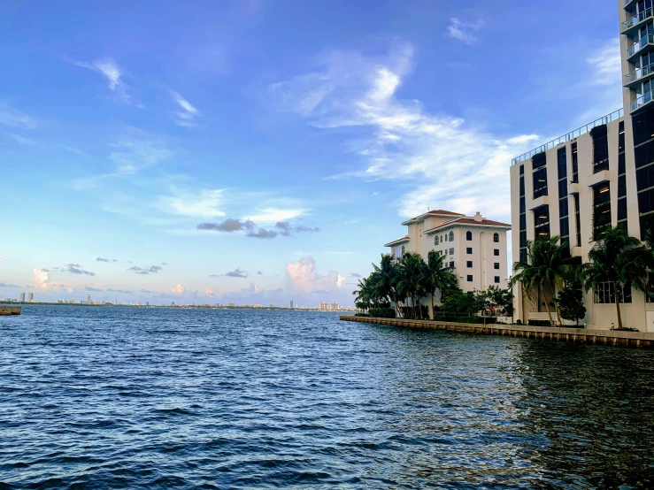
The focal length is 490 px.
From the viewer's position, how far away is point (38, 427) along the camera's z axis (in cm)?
1634

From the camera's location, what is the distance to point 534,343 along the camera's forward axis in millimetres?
55250

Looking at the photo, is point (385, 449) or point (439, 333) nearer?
point (385, 449)

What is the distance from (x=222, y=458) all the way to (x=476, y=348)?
40.7 m

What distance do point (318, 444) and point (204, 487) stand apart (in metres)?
4.33

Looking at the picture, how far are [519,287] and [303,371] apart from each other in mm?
54694

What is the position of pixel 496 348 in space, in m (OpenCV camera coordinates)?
(17.10, 10.43, 49.56)

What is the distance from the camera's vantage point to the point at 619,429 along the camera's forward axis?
54.7ft

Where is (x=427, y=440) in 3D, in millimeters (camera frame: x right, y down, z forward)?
(3177, 6146, 15430)

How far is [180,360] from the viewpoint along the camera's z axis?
3734 centimetres

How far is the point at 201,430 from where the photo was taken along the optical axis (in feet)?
53.8

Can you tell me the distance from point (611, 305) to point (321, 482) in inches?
2306

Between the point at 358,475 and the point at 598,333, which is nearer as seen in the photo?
the point at 358,475

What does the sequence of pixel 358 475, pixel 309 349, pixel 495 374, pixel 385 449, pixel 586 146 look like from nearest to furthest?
pixel 358 475 → pixel 385 449 → pixel 495 374 → pixel 309 349 → pixel 586 146

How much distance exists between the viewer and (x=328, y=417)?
1855 cm

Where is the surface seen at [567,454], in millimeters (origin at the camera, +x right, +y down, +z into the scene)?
(6882, 5984, 14008)

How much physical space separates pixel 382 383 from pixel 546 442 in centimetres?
1214

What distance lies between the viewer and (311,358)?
132 feet

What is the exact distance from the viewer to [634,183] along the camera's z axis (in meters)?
55.0

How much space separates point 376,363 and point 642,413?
770 inches

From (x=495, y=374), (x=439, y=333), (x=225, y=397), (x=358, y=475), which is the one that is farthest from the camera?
(x=439, y=333)

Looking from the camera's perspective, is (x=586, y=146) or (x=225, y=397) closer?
(x=225, y=397)

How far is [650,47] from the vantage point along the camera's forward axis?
182 feet
